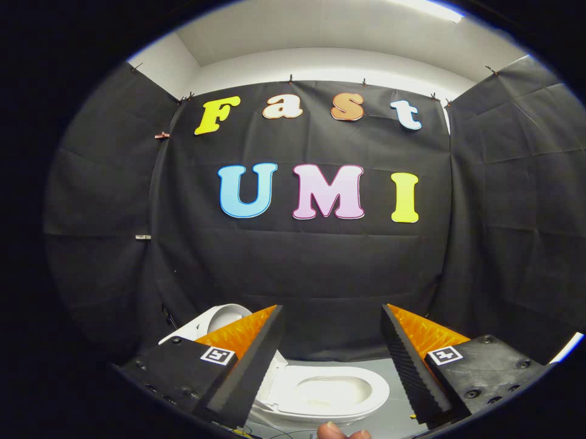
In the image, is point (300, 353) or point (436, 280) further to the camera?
point (300, 353)

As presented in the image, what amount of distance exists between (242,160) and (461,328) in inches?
64.23

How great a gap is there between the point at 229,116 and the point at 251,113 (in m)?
0.153

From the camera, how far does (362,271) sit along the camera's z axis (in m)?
0.909

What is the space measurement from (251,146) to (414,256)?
1.124 meters

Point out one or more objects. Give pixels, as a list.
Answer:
- white lid (217, 320)
- small white toilet (331, 393)

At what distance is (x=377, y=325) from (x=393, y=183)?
2.980ft

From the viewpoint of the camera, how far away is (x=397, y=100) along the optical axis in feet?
3.133

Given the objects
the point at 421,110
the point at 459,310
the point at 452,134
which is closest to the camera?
the point at 459,310

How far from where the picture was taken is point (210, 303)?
1008 mm

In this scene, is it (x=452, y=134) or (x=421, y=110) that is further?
(x=421, y=110)

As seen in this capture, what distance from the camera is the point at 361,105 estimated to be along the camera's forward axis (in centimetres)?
99.0

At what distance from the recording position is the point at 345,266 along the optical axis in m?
0.919

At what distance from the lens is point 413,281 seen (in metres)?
0.883

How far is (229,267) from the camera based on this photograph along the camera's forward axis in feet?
3.234

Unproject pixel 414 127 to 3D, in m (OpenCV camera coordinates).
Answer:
(0.688, -0.665, 0.923)

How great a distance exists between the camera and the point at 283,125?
1038mm

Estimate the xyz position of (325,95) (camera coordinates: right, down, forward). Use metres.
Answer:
(0.147, -0.905, 1.025)
